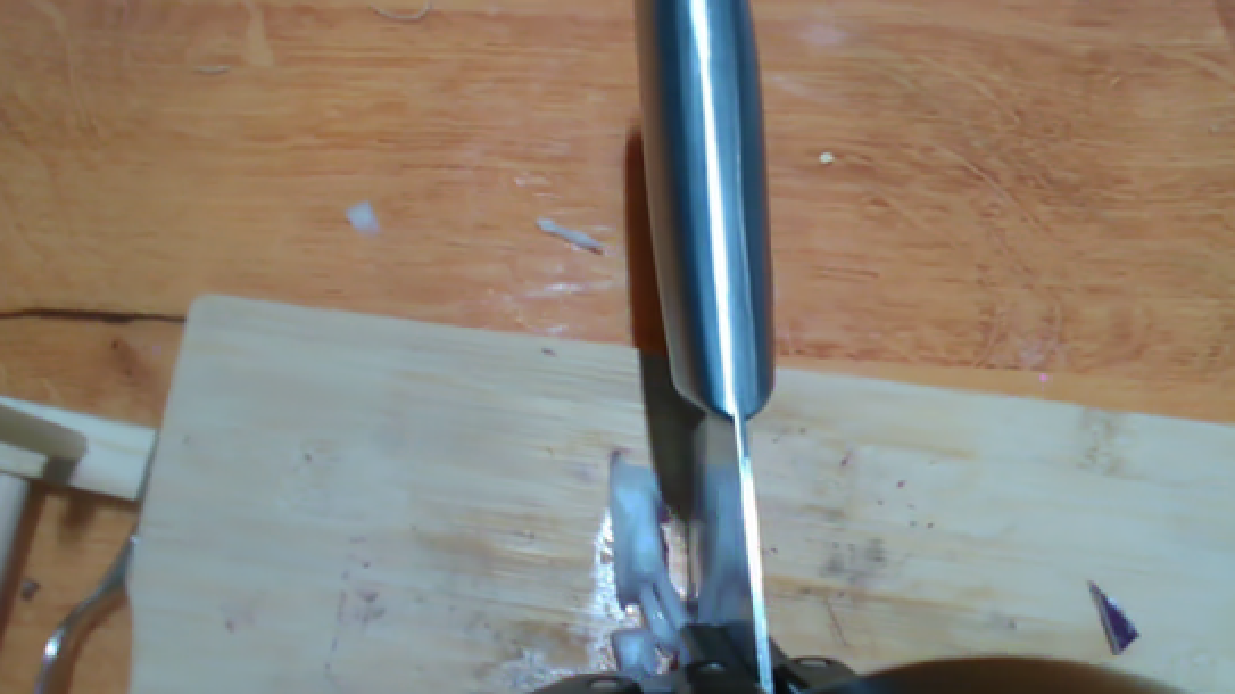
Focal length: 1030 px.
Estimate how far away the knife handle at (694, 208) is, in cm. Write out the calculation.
Actual size ≈ 2.1 cm
Edges: (652, 211), (765, 205)
Size in pixels = sqrt((765 - 652)^2 + (211 - 205)^2) = 113 px
Distance from the camera = focal length * actual size / size in pixels = 1030 * 2.1 / 113 = 19.1 cm
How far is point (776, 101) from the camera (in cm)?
30.2
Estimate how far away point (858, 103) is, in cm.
30.0
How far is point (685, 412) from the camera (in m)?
0.265
